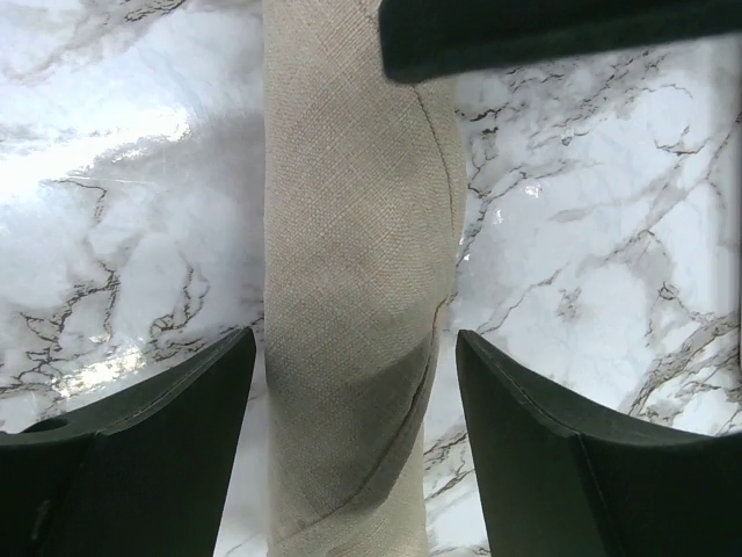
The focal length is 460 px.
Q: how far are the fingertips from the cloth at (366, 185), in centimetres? 5.6 centimetres
